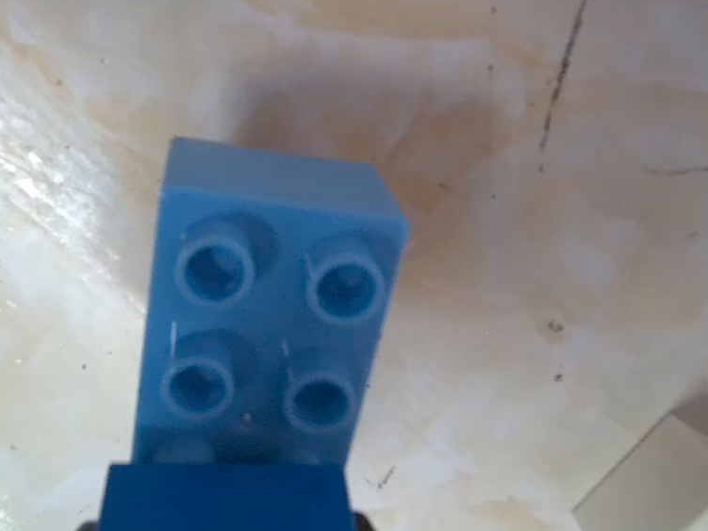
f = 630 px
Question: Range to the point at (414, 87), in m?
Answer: 0.114 meters or so.

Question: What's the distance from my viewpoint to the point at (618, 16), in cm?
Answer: Looks like 11.6 centimeters.

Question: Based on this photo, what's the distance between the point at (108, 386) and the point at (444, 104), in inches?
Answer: Roughly 3.3 inches.

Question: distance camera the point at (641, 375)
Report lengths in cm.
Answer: About 15.0 centimeters from the camera.

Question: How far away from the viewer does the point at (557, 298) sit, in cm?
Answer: That's 13.8 centimeters.

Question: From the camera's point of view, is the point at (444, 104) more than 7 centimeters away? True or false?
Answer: true

